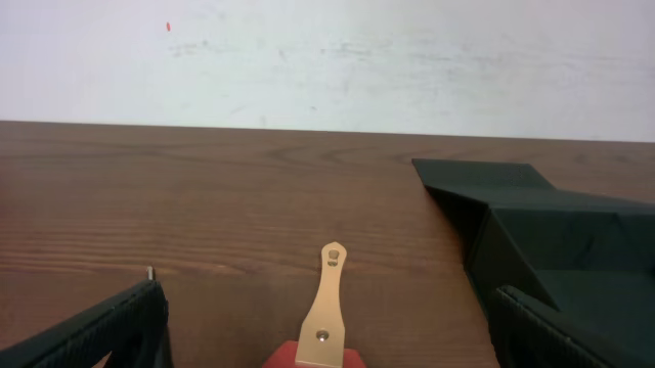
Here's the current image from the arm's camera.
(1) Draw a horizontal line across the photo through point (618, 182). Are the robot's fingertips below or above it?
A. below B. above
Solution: A.
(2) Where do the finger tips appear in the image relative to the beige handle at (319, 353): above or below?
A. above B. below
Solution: A.
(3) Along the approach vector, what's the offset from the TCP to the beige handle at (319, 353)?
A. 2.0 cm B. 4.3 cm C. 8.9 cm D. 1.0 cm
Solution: C.
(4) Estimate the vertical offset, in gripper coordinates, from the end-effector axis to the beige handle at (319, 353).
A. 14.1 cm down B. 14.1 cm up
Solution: A.
